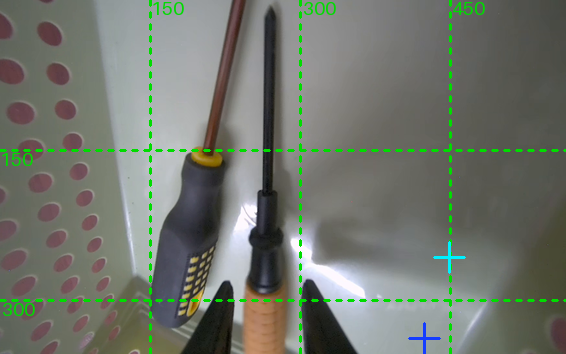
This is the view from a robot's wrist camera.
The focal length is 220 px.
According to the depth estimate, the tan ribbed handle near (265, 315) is 105 mm from the camera.
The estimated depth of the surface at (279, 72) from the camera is 84 mm.
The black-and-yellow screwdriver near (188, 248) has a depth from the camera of 103 mm.
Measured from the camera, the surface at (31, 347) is 118 mm away.
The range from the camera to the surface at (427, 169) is 81 mm.
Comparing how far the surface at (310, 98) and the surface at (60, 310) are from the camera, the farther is the surface at (60, 310).
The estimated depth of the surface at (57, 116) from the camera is 100 mm.
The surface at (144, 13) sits 91 mm from the camera.
